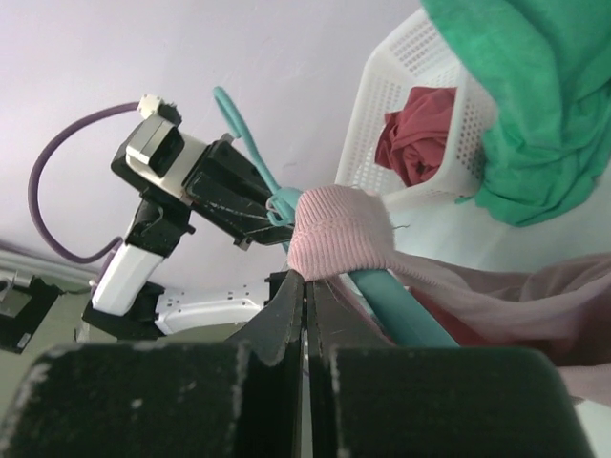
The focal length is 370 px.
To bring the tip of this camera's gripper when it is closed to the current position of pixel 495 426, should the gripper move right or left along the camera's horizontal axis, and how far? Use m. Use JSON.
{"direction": "right", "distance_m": 0.016}

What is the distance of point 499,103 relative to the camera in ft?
1.245

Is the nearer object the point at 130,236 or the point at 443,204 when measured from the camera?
the point at 130,236

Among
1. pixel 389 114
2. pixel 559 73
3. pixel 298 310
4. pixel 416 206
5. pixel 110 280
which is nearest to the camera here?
pixel 298 310

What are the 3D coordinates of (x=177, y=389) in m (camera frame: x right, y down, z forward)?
(-0.012, 0.014, 0.032)

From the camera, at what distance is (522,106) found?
0.356 m

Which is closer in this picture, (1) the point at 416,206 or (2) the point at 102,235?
(1) the point at 416,206

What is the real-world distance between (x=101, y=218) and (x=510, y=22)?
2.650ft

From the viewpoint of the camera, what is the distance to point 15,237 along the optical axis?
0.773 meters

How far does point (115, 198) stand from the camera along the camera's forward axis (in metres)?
0.792

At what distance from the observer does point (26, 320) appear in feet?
2.620

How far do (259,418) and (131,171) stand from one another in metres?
0.404

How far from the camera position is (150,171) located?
1.067 feet

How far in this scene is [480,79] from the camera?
359 mm

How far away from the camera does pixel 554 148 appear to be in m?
0.367

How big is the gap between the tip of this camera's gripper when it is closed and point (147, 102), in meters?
0.257

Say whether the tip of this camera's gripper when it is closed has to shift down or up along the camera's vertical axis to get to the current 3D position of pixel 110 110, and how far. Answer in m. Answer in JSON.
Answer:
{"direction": "up", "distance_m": 0.127}

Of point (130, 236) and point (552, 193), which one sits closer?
point (552, 193)

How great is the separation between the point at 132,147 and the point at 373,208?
236 millimetres

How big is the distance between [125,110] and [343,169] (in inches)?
15.58

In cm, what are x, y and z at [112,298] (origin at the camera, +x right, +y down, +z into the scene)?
(-29.6, 10.0, 55.4)

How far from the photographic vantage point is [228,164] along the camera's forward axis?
0.345 meters

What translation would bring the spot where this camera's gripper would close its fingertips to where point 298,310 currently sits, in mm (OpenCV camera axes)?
(-2, 4, -51)

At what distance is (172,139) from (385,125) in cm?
46.8

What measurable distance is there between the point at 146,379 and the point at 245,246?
1.203 ft

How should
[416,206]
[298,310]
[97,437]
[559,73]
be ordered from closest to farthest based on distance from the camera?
[97,437]
[298,310]
[559,73]
[416,206]

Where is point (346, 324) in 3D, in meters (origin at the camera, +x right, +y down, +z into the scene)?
(0.008, 0.022, 0.087)
